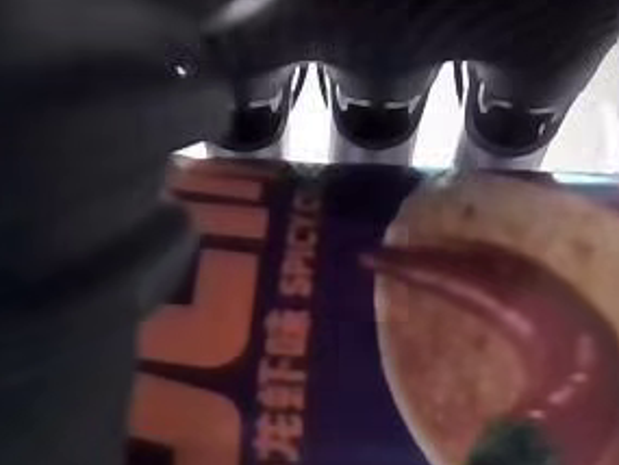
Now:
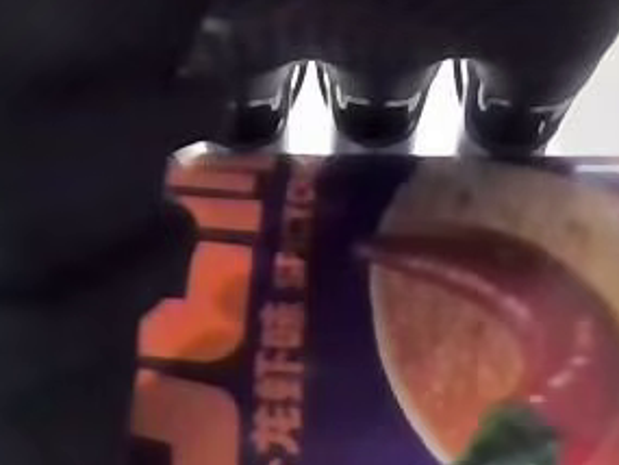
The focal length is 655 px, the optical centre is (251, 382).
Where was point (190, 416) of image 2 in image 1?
moved
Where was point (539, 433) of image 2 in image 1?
moved
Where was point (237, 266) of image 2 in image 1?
moved
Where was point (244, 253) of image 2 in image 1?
moved
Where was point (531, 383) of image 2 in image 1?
moved
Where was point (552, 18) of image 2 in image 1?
on the gripper
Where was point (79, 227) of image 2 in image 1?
on the gripper
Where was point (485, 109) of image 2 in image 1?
on the gripper
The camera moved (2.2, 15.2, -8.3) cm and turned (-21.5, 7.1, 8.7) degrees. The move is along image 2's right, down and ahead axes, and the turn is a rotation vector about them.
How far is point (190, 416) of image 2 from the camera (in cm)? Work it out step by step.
Match in image 1: it moved, so can't triangulate
Estimated depth ≈ 8.0 cm
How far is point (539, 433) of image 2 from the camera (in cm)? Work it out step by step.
Match in image 1: it moved, so can't triangulate
Estimated depth ≈ 7.6 cm
